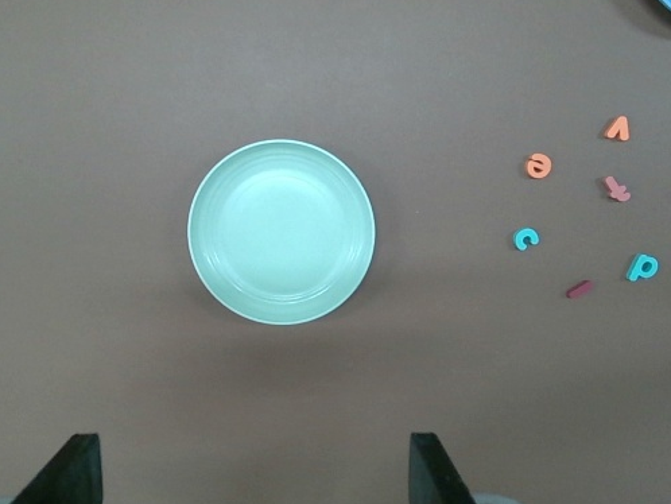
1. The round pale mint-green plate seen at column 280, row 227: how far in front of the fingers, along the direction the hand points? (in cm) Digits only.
41.4
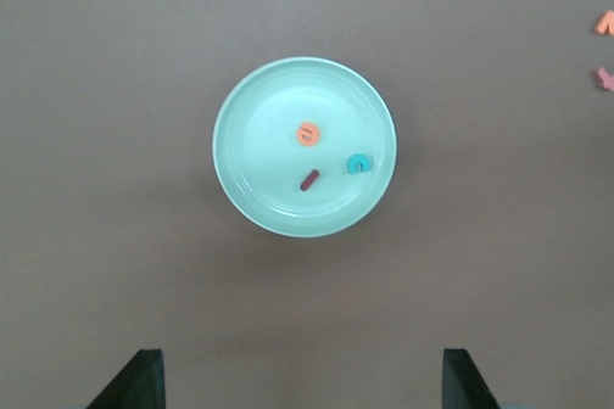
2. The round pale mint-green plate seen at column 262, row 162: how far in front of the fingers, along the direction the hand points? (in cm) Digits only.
37.3
